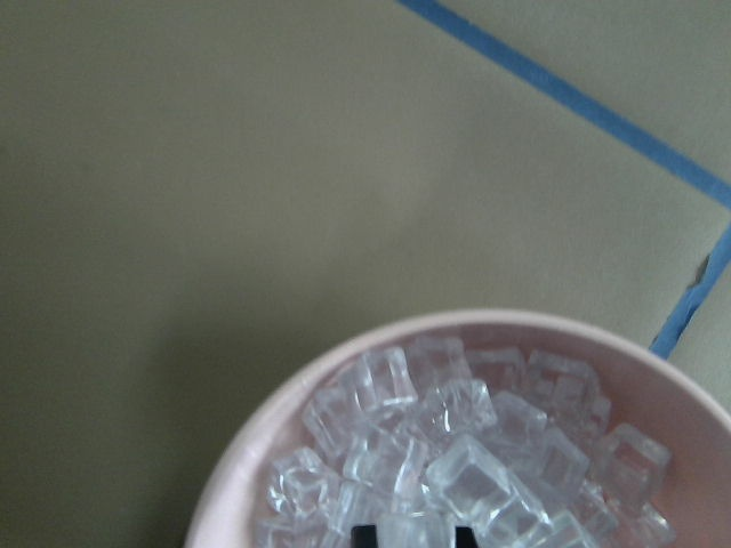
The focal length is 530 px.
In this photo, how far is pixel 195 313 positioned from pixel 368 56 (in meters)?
0.154

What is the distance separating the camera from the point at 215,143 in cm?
26.4

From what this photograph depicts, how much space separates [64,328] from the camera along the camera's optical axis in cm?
26.8

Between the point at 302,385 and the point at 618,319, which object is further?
the point at 618,319

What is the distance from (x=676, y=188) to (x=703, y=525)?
15.2cm

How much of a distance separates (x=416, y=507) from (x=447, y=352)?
6.2cm

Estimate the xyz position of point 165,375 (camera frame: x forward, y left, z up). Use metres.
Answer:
(0.267, 0.102, -0.052)

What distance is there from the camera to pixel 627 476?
216 mm

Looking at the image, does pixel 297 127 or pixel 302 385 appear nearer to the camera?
pixel 302 385

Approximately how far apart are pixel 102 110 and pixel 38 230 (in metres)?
0.069

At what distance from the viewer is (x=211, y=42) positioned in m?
0.263

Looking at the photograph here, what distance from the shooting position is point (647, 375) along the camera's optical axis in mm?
180

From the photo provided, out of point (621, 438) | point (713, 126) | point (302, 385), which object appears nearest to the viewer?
point (302, 385)

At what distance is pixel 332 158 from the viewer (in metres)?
0.263

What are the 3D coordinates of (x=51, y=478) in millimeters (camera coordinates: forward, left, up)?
(270, 161, -106)

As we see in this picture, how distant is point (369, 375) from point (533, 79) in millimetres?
166

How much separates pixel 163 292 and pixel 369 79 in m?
0.148

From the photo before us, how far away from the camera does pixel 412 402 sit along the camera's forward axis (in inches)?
8.36

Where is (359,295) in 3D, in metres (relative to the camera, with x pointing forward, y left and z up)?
(0.265, 0.004, -0.011)

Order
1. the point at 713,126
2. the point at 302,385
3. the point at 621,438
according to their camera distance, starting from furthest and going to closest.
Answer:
the point at 713,126 → the point at 621,438 → the point at 302,385

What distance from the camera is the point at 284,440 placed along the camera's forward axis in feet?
0.727

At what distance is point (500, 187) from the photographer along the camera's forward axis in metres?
0.261

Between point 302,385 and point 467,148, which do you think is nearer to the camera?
point 302,385
